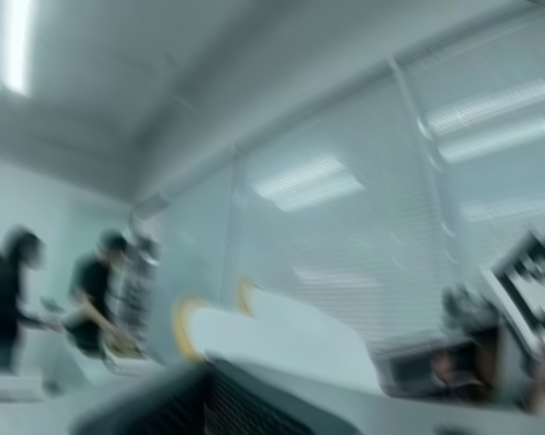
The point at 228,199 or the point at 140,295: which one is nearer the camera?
The point at 228,199
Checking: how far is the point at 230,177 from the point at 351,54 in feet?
Approximately 3 ft
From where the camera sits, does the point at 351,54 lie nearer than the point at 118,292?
Yes
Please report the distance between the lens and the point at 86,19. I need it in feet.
Approximately 5 ft
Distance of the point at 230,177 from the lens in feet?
Approximately 6 ft
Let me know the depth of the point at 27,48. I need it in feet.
Approximately 4 ft
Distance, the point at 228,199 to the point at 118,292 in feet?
Approximately 7 ft
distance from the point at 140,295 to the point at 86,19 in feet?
Approximately 10 ft
